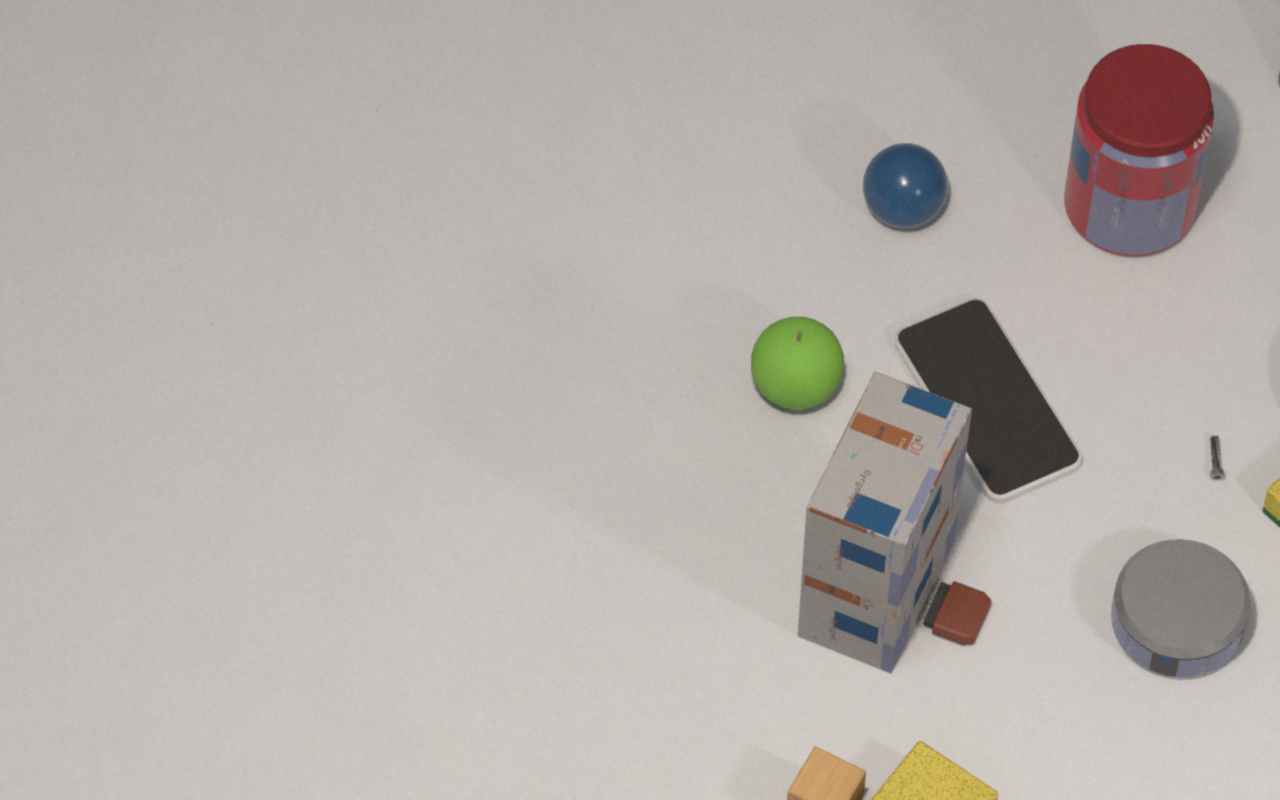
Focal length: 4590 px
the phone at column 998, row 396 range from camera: 9.8 ft.
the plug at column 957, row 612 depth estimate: 9.5 ft.
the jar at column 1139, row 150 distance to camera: 9.7 ft.
